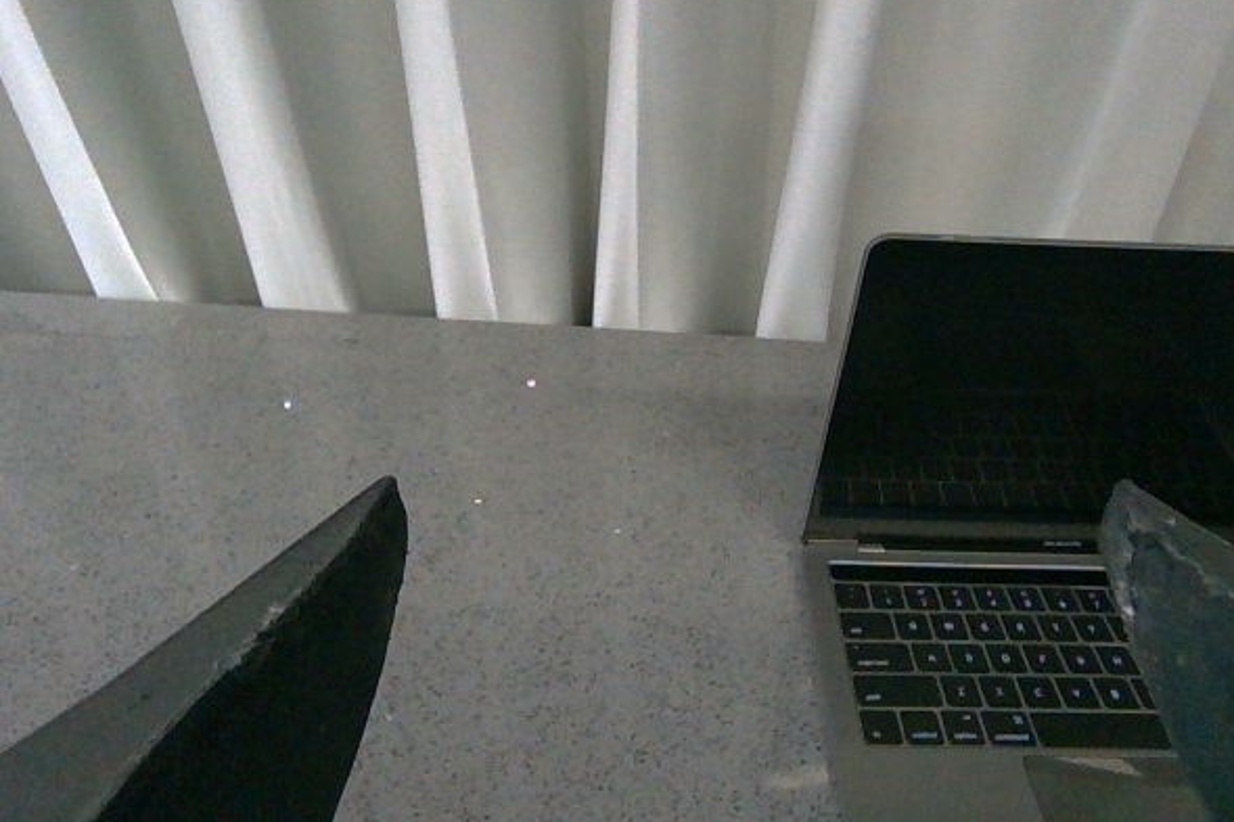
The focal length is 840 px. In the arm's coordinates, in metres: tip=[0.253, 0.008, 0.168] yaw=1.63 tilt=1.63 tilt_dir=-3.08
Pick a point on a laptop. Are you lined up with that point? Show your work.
Laptop: at (1004, 659)
Going straight down, the gripper lands: below the image
Offset right in the image ≈ 0.167 m
Offset up in the image ≈ 0.216 m
Image right, in the arm's axes = (cos(yaw), sin(yaw)) = (cos(1.63), sin(1.63)) = (-0.059, 0.998)
Image up, in the arm's axes = (-sin(yaw), cos(yaw)) = (-0.998, -0.059)
Move = offset right · image right + offset up · image up = 0.167 · (-0.059, 0.998) + 0.216 · (-0.998, -0.059) = (-0.225, 0.154) m
Goal = tip + move = (0.253, 0.008) + (-0.225, 0.154) = (0.028, 0.162) m
Distance to move = √((-0.225)² + 0.154²) = 0.273 m
Lined up (within 0.02 m)? 0.273 ≥ 0.02, so no
